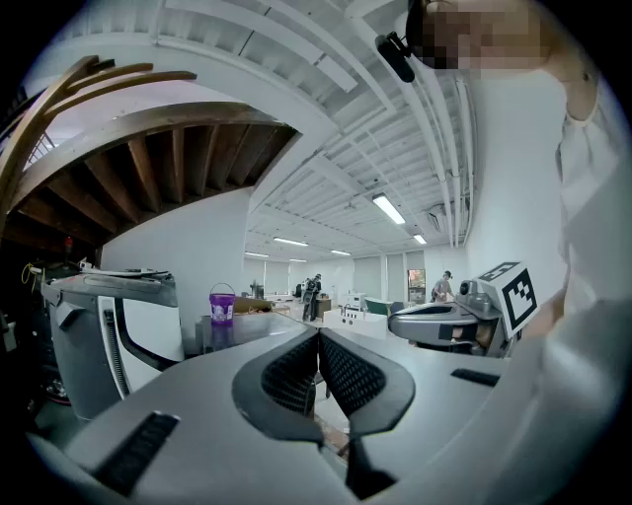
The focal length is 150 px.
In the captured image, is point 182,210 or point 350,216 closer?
point 182,210

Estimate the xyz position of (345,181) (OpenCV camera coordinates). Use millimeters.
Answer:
(401, -964, 1892)

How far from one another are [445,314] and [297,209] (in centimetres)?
314.9

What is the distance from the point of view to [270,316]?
1079 millimetres

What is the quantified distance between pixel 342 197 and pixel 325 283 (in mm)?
4583

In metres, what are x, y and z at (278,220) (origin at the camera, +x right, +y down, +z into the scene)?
(-0.813, -0.718, 3.215)

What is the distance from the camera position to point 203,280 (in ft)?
5.19

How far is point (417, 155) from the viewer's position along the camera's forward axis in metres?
1.40

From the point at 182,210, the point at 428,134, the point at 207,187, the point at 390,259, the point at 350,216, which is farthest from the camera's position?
the point at 390,259

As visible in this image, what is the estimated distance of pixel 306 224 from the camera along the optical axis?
11.784 feet

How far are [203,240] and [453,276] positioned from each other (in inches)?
249.33

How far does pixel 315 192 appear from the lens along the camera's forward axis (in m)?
2.46

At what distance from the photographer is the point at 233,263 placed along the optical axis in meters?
1.89

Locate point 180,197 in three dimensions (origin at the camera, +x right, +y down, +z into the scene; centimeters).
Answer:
(-151.4, -61.7, 127.1)

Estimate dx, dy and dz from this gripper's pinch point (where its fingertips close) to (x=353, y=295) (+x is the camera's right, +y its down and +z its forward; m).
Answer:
(1.542, 1.725, 5.832)

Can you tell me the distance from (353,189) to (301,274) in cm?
482.2

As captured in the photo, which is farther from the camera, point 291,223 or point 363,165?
point 291,223

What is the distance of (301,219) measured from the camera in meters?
3.46

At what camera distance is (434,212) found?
2430mm

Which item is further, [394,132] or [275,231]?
[275,231]

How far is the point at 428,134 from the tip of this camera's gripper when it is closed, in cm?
153.9

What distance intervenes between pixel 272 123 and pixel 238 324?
4.888 feet

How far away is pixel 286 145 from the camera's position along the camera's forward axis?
1.39 meters

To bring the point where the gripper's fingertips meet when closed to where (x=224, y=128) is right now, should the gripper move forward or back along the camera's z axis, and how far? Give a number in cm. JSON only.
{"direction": "forward", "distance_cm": 76.1}

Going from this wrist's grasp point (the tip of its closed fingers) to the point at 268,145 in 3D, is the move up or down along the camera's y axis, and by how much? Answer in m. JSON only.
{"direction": "up", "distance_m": 1.257}

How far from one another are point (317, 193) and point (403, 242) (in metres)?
3.67

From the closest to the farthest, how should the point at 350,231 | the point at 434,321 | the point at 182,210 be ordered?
the point at 434,321 → the point at 182,210 → the point at 350,231
